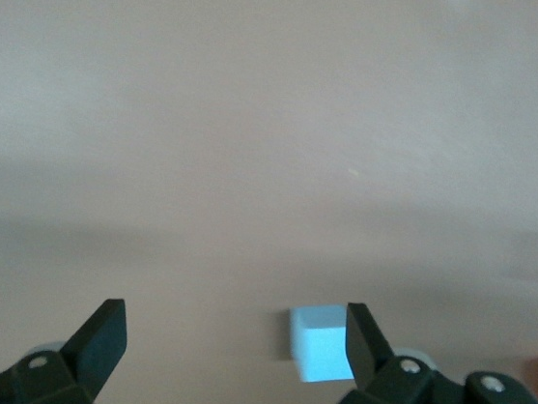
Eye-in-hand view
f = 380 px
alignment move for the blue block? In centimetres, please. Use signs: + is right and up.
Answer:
+7.0, -10.7
